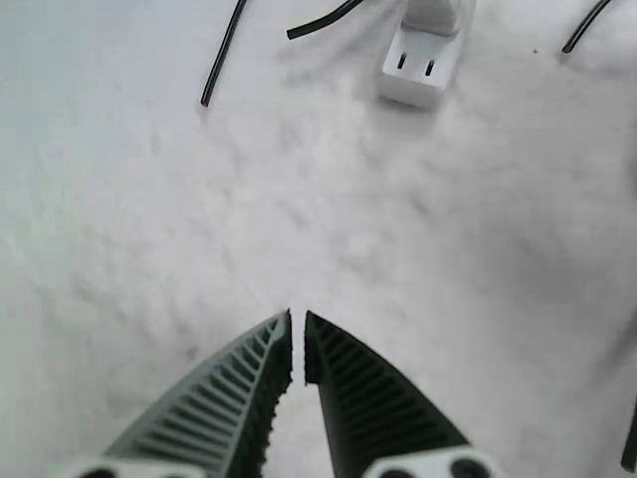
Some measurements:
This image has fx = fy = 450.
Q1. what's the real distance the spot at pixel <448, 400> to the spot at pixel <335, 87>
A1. roughly 5.6 inches

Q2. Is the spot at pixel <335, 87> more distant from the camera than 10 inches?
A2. no

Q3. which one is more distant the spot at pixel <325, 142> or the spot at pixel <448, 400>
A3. The spot at pixel <325, 142>, I'd say.

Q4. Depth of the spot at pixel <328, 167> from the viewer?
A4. Close to 8.0 inches.

